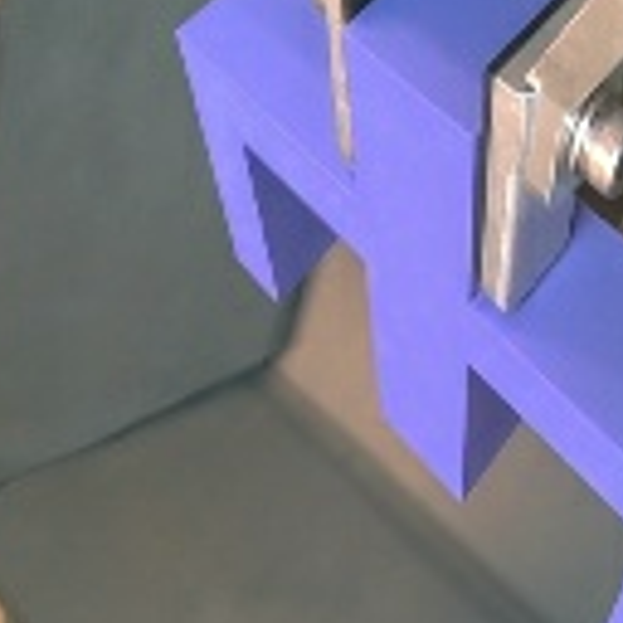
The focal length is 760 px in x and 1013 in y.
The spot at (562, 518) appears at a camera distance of 0.431 m.
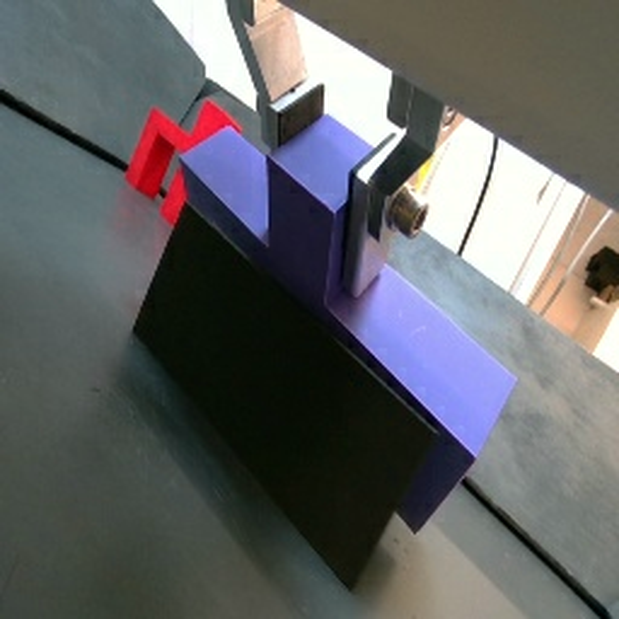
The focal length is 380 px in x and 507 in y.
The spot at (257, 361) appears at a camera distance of 0.142 m.
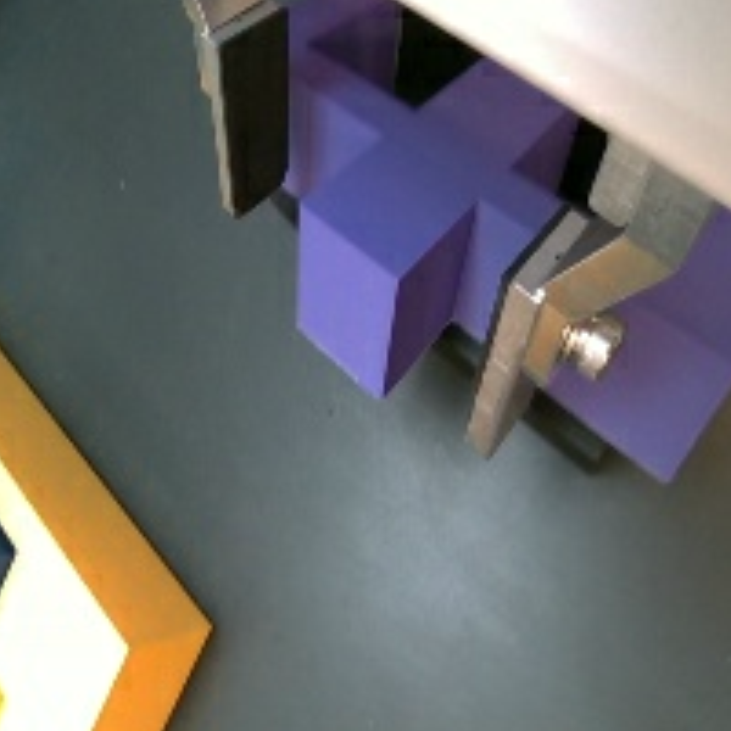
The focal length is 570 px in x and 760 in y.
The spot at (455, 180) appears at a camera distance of 0.150 m.
